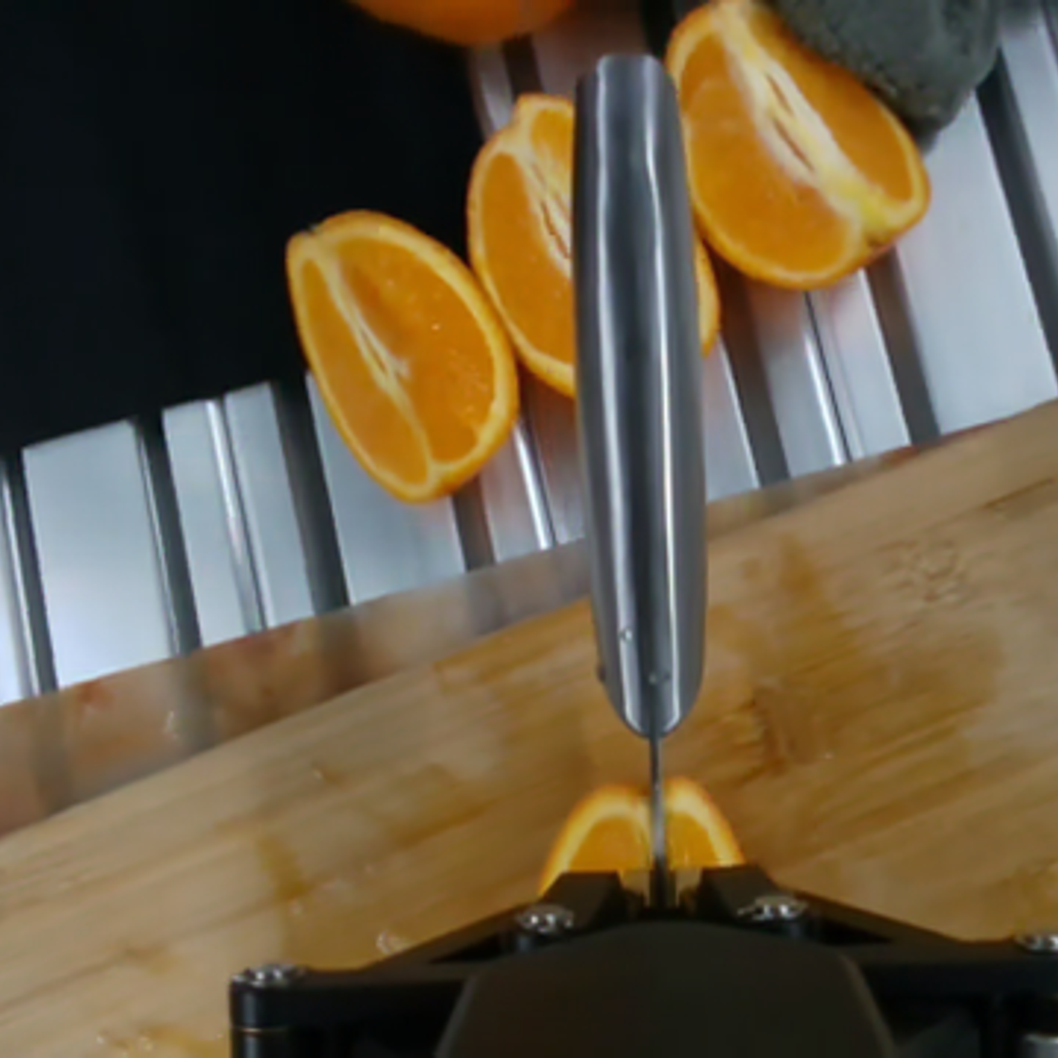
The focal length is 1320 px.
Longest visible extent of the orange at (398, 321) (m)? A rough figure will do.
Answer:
0.07 metres
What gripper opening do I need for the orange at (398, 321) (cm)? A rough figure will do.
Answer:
5 centimetres
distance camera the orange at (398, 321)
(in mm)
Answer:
326 millimetres
